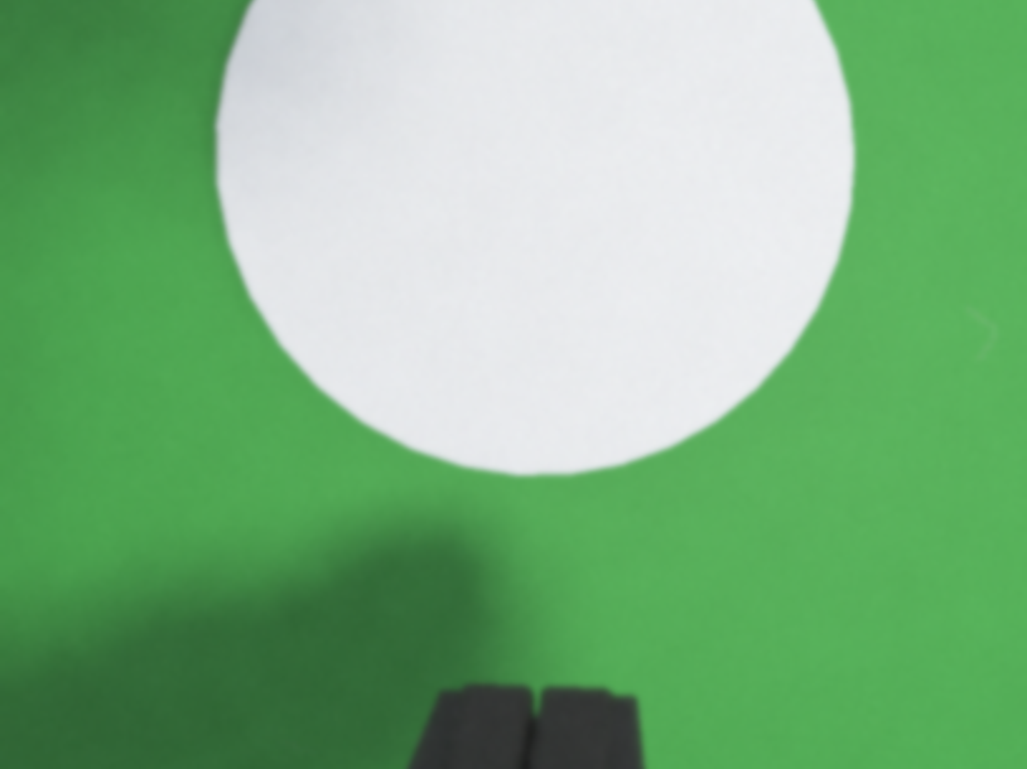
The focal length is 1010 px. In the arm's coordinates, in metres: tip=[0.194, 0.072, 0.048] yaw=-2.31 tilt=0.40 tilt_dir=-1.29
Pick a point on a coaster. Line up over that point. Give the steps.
Coaster: at (536, 152)
Where the gripper would land: (517, 577)
Error right in the image ≈ 0.002 m
Error up in the image ≈ 0.064 m
Image right, in the arm's axes = (cos(yaw), sin(yaw)) = (cos(-2.31), sin(-2.31)) = (-0.674, -0.739)
Image up, in the arm's axes = (-sin(yaw), cos(yaw)) = (0.739, -0.674)
Move = error right × image right + error up × image up = 0.002 × (-0.674, -0.739) + 0.064 × (0.739, -0.674) = (0.046, -0.045) m
Goal = tip + move = (0.194, 0.072) + (0.046, -0.045) = (0.240, 0.027) m
Length of the move = √(0.046² + (-0.045)²) = 0.064 m
Lined up already (within 0.02 m)? 0.064 ≥ 0.02, so no
